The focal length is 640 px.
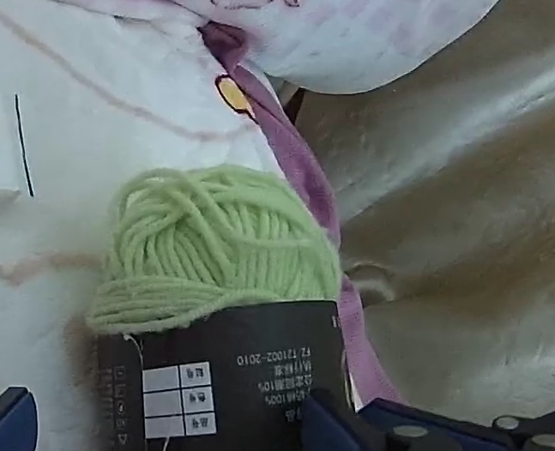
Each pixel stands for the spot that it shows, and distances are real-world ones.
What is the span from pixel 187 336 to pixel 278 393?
0.027 metres

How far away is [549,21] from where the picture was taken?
516 mm

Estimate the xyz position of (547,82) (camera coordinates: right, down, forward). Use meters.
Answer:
(0.247, -0.127, 0.532)

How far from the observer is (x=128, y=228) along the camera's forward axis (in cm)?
16.8

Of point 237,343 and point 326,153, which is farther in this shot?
point 326,153

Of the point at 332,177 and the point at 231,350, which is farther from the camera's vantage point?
the point at 332,177

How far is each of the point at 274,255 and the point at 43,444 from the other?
0.088m

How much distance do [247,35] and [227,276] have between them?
200 millimetres

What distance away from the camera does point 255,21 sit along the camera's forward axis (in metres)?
0.319

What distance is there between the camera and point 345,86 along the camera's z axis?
0.445 m

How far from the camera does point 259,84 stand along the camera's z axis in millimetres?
343

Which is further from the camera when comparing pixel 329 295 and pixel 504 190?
pixel 504 190

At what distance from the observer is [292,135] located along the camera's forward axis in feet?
1.089

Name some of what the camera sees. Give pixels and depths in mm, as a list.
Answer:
- green yarn ball (211, 272): 165 mm

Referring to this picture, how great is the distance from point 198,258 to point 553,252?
0.479 metres

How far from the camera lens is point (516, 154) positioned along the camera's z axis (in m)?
0.586

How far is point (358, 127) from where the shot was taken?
630mm

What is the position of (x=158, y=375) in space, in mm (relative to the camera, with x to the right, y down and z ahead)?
(-30, 38, 157)
